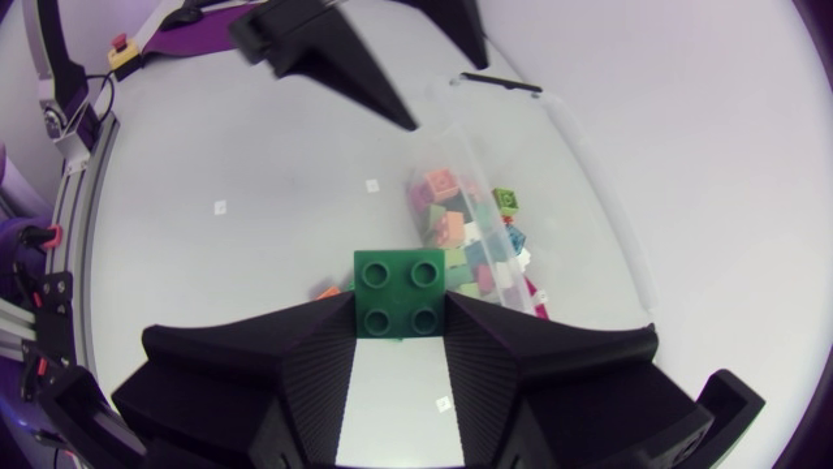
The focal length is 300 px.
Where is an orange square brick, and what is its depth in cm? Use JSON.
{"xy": [449, 228], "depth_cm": 27.9}
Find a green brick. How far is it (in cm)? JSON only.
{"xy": [400, 275], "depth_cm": 9.7}
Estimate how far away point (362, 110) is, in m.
0.44
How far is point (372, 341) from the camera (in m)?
0.30
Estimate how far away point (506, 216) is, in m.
0.39
